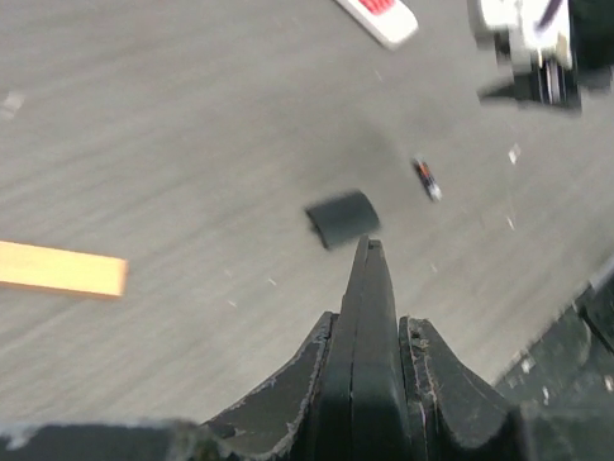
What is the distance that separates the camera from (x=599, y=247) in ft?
1.795

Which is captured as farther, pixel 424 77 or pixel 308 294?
pixel 424 77

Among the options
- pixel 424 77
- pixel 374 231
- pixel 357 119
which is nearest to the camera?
pixel 374 231

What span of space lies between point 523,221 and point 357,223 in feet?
0.618

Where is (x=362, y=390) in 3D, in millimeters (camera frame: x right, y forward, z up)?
(9, 84, -25)

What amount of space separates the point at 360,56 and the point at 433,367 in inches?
19.38

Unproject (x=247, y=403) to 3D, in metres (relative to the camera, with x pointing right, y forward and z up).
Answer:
(-0.009, 0.088, -0.027)

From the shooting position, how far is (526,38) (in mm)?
264

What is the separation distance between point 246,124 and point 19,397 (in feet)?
0.834

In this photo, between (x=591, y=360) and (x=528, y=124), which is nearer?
(x=591, y=360)

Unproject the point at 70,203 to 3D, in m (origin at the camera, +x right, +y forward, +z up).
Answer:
(-0.157, 0.395, 0.018)

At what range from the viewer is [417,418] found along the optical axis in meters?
0.077

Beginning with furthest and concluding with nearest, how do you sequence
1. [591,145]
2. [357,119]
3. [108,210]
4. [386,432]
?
1. [591,145]
2. [357,119]
3. [108,210]
4. [386,432]

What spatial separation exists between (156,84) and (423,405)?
425 millimetres

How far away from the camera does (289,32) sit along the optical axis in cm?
52.9

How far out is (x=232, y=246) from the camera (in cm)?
41.7

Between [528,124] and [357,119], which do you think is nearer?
[357,119]

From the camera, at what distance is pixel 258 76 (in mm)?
494

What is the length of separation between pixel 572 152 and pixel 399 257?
290mm

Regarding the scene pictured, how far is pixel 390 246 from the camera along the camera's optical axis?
1.511ft

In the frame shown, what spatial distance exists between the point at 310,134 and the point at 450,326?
0.204 metres

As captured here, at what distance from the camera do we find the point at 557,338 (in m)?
0.475

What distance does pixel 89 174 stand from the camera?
40.9cm
